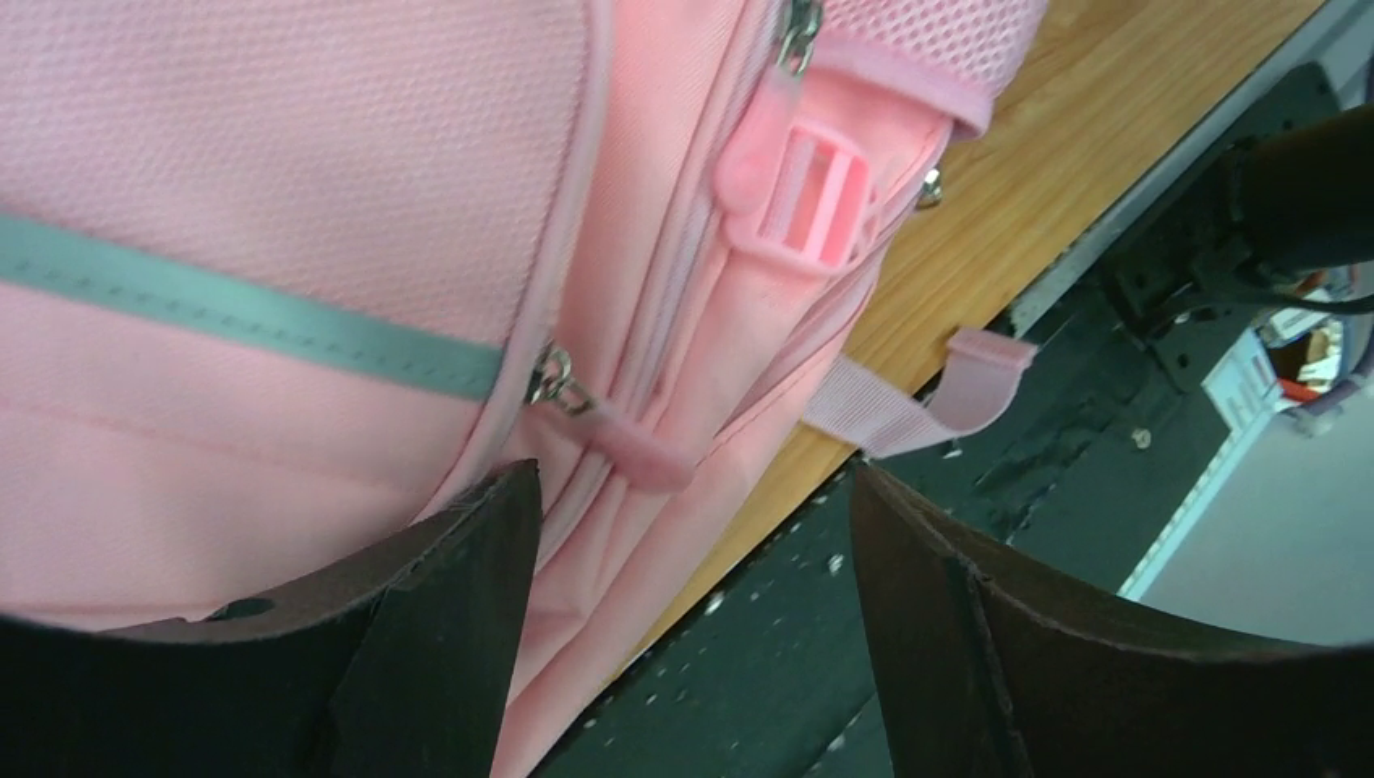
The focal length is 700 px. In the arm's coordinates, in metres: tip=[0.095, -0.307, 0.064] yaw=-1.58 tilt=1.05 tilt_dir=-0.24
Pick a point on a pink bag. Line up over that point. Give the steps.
Pink bag: at (365, 206)
Where the gripper would land: (675, 477)
Gap right in the image ≈ -0.065 m
Gap up in the image ≈ 0.042 m
Image right, in the arm's axes = (cos(yaw), sin(yaw)) = (cos(-1.58), sin(-1.58)) = (-0.009, -1.000)
Image up, in the arm's axes = (-sin(yaw), cos(yaw)) = (1.000, -0.009)
Move = gap right × image right + gap up × image up = -0.065 × (-0.009, -1.000) + 0.042 × (1.000, -0.009) = (0.043, 0.065) m
New position = tip + move = (0.095, -0.307) + (0.043, 0.065) = (0.138, -0.242) m
Length of the move = √(0.043² + 0.065²) = 0.078 m
Lined up to begin with (within 0.02 m)? 0.078 ≥ 0.02, so no
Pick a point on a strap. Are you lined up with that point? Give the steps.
Strap: at (861, 409)
Where the gripper would land: (675, 477)
Gap right in the image ≈ 0.079 m
Gap up in the image ≈ 0.022 m
Image right, in the arm's axes = (cos(yaw), sin(yaw)) = (cos(-1.58), sin(-1.58)) = (-0.009, -1.000)
Image up, in the arm's axes = (-sin(yaw), cos(yaw)) = (1.000, -0.009)
Move = gap right × image right + gap up × image up = 0.079 × (-0.009, -1.000) + 0.022 × (1.000, -0.009) = (0.021, -0.079) m
New position = tip + move = (0.095, -0.307) + (0.021, -0.079) = (0.116, -0.386) m
Length of the move = √(0.021² + (-0.079)²) = 0.082 m
Lined up (within 0.02 m)? 0.082 ≥ 0.02, so no
